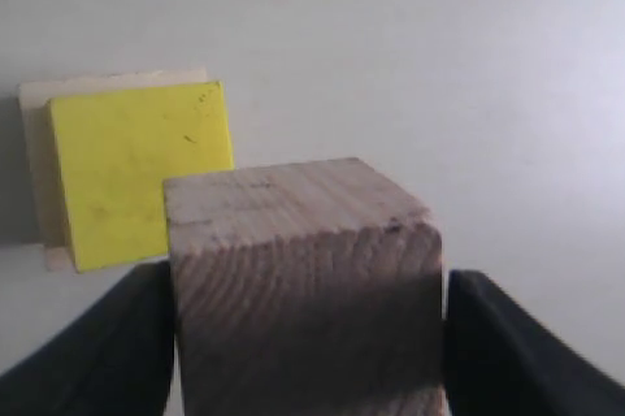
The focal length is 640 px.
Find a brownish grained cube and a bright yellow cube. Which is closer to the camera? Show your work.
Brownish grained cube: pixel (307, 264), depth ≈ 10.3 cm
Bright yellow cube: pixel (122, 141), depth ≈ 22.1 cm
Depths: 10.3 < 22.1
Closer to the camera: brownish grained cube
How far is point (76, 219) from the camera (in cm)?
21.6
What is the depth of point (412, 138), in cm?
42.8
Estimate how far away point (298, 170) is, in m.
0.143
